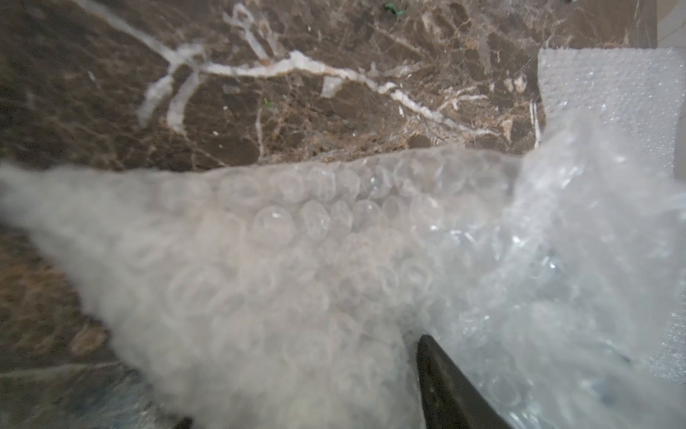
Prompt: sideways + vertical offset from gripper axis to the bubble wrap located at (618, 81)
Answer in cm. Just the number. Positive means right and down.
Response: (27.1, -9.1)

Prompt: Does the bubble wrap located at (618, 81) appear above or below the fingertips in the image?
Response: above

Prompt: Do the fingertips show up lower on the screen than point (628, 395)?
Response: no

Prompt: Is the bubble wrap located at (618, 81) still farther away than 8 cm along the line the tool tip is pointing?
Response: yes

